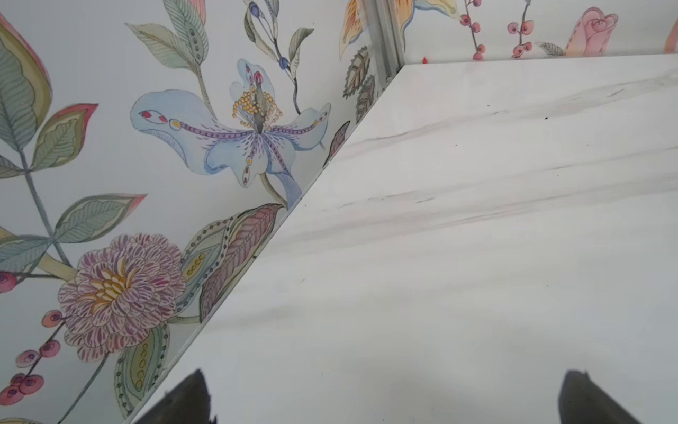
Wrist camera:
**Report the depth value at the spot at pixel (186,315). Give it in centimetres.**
Estimated at 34.8 cm.

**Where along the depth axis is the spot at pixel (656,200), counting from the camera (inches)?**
The depth is 9.0 in.

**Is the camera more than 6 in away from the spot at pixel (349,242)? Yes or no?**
yes

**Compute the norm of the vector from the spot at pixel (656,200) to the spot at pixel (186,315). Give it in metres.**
Close to 0.393 m.

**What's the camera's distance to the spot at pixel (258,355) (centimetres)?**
I'd estimate 25.5 cm.

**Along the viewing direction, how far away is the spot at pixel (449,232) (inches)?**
Looks like 10.7 in.

